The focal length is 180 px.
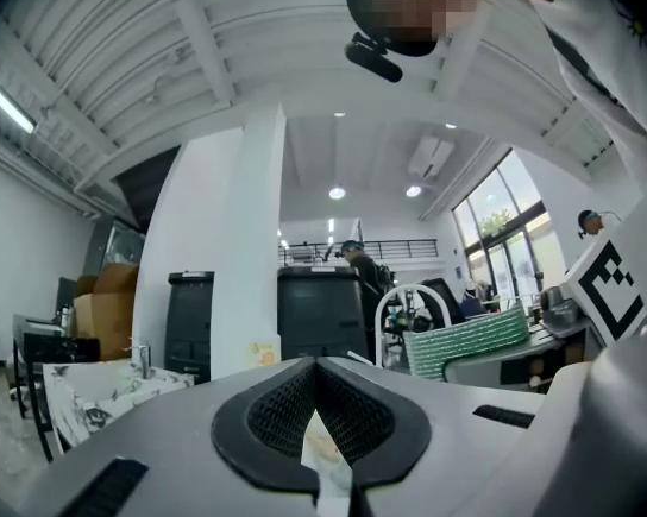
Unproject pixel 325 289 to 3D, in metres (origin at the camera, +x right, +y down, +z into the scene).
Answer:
(0.011, 0.170, 0.973)

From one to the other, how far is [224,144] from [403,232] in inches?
248.41

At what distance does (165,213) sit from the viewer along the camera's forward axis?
3.587ft

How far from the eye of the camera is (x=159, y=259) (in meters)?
1.011

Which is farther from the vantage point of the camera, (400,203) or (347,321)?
(400,203)

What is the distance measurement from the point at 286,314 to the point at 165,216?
1.221 metres

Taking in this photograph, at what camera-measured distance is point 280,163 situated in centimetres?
106.6

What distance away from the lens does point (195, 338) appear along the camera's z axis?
82.3 centimetres

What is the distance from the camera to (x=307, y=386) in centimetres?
8.8

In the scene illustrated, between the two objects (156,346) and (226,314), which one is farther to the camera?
(156,346)

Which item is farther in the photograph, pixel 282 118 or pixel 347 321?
pixel 282 118

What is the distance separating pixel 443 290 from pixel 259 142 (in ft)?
5.269

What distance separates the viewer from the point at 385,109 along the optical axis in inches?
51.60

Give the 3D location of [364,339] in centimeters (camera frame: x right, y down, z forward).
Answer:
(23.5, 45.4, 94.2)

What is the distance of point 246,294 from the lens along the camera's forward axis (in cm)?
60.6

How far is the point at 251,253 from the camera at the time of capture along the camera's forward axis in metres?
0.661

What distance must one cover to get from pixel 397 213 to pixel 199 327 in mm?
6854
